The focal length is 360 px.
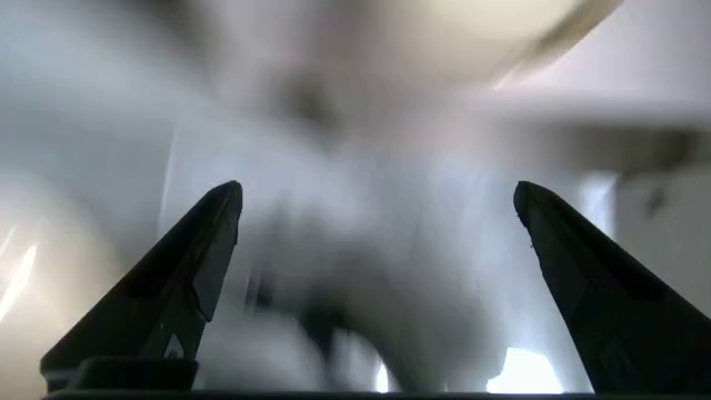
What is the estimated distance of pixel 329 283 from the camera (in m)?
0.743

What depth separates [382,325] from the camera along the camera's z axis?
2.332 feet

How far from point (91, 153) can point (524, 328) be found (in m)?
0.852

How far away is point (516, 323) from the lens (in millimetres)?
649

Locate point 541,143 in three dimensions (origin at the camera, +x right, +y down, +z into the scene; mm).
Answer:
(275, -84, 537)

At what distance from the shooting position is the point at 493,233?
0.665 metres

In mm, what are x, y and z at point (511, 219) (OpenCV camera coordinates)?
(278, 34, 648)

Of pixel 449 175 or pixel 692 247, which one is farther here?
pixel 449 175

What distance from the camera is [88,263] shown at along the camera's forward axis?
71.2 centimetres

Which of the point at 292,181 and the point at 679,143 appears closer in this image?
the point at 679,143

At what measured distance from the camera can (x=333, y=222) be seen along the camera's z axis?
0.745 metres

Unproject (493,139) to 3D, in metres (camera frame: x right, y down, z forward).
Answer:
(0.212, -0.093, 0.557)

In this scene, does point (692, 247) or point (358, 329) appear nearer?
point (692, 247)

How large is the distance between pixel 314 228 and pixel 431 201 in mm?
242

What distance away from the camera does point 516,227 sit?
2.127 ft

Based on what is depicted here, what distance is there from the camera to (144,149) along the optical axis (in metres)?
0.783

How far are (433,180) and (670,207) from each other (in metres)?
0.371

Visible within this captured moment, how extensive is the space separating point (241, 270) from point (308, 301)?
16.8 centimetres

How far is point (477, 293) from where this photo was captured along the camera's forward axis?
668 millimetres

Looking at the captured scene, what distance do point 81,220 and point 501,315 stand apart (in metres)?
0.798

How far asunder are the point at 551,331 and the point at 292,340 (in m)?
0.490
